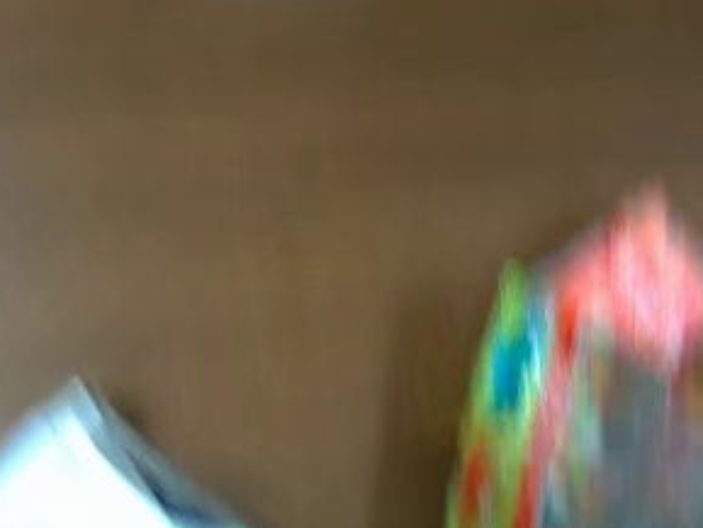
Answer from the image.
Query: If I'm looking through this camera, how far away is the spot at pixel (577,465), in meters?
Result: Its depth is about 0.286 m.
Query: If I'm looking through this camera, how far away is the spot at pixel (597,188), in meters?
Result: Its depth is about 0.348 m.
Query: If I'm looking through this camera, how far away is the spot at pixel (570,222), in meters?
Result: Its depth is about 0.342 m.
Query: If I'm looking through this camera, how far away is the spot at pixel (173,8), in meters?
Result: Its depth is about 0.340 m.
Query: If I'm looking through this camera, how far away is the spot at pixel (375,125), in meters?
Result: Its depth is about 0.340 m.
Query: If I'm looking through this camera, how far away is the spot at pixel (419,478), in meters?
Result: Its depth is about 0.309 m.
